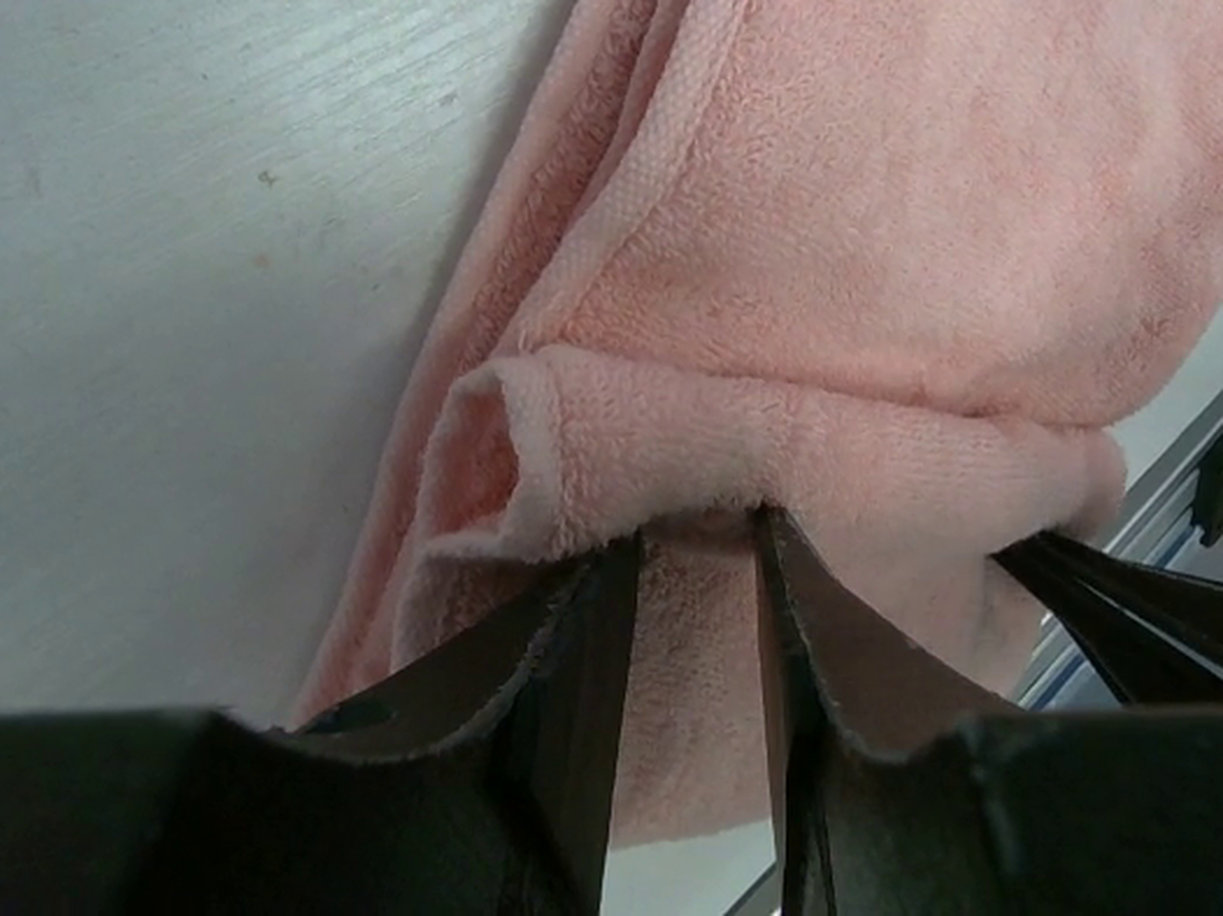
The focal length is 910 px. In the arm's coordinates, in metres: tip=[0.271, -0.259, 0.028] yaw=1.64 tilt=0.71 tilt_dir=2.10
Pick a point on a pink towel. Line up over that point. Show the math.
Pink towel: pixel (928, 108)
Where the gripper would land: (695, 515)
Offset right in the picture ≈ 0.048 m
Offset up in the picture ≈ 0.059 m
Picture right, in the arm's axes = (cos(yaw), sin(yaw)) = (cos(1.64), sin(1.64)) = (-0.069, 0.998)
Picture up, in the arm's axes = (-sin(yaw), cos(yaw)) = (-0.998, -0.069)
Move = offset right * picture right + offset up * picture up = 0.048 * (-0.069, 0.998) + 0.059 * (-0.998, -0.069) = (-0.062, 0.044) m
Target = tip + move = (0.271, -0.259) + (-0.062, 0.044) = (0.209, -0.215) m
Length of the move = sqrt((-0.062)^2 + 0.044^2) = 0.076 m
Lined up to begin with (within 0.02 m)? 0.076 >= 0.02, so no
